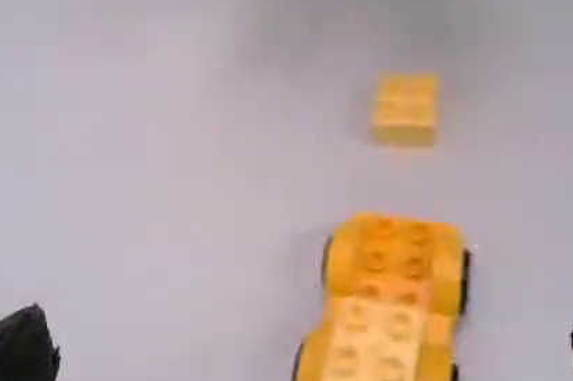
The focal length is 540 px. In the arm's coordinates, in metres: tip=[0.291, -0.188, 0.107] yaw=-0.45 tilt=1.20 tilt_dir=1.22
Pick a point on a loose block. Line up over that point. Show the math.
Loose block: pixel (406, 108)
Where the gripper would land: below the picture
Offset right in the picture ≈ 0.021 m
Offset up in the picture ≈ 0.161 m
Picture right, in the arm's axes = (cos(yaw), sin(yaw)) = (cos(-0.45), sin(-0.45)) = (0.900, -0.435)
Picture up, in the arm's axes = (-sin(yaw), cos(yaw)) = (0.435, 0.900)
Move = offset right · picture right + offset up · picture up = 0.021 · (0.900, -0.435) + 0.161 · (0.435, 0.900) = (0.089, 0.136) m
Target = tip + move = (0.291, -0.188) + (0.089, 0.136) = (0.380, -0.052) m
Distance to move = √(0.089² + 0.136²) = 0.163 m
Lined up already (within 0.02 m)? 0.163 ≥ 0.02, so no
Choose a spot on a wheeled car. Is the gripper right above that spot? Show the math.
Wheeled car: pixel (392, 333)
Where the gripper would land: below the picture
Offset right in the picture ≈ 0.002 m
Offset up in the picture ≈ 0.039 m
Picture right, in the arm's axes = (cos(yaw), sin(yaw)) = (cos(-0.45), sin(-0.45)) = (0.900, -0.435)
Picture up, in the arm's axes = (-sin(yaw), cos(yaw)) = (0.435, 0.900)
Move = offset right · picture right + offset up · picture up = 0.002 · (0.900, -0.435) + 0.039 · (0.435, 0.900) = (0.019, 0.034) m
Target = tip + move = (0.291, -0.188) + (0.019, 0.034) = (0.310, -0.154) m
Distance to move = √(0.019² + 0.034²) = 0.039 m
Lined up (within 0.02 m)? 0.039 ≥ 0.02, so no
